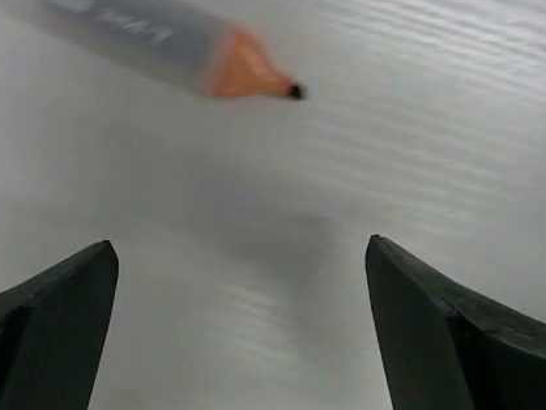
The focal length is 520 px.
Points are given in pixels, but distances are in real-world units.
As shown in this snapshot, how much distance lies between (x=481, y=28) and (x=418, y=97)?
2.9 centimetres

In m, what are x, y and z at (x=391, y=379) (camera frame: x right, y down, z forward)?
(0.028, 0.042, 0.126)

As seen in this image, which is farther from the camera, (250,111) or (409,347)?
(250,111)

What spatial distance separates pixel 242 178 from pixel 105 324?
0.214ft

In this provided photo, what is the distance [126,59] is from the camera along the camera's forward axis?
0.544 ft

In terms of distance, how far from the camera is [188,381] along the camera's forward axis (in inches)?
7.65

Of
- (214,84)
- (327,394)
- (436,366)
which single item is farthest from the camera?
(327,394)

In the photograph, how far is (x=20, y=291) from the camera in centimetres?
10.2

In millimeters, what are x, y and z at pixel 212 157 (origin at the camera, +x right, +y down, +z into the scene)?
(-20, -16, 173)

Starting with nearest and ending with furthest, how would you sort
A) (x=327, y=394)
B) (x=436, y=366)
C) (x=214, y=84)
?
(x=436, y=366) → (x=214, y=84) → (x=327, y=394)

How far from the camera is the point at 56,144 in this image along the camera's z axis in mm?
173

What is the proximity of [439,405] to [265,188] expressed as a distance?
98 millimetres

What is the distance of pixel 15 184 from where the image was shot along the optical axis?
177 millimetres

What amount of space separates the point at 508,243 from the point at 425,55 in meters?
0.070

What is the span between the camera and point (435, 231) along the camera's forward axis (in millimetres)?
178

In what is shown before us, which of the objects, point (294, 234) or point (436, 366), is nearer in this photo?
point (436, 366)

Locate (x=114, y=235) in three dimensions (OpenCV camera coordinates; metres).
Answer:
(-0.056, 0.011, 0.181)

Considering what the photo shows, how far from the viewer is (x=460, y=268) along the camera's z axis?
0.181m

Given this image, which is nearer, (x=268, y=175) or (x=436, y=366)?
(x=436, y=366)

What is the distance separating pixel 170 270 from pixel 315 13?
0.329 feet

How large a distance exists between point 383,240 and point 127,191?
89mm

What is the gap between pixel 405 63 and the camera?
16.5cm

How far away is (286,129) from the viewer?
0.560 ft
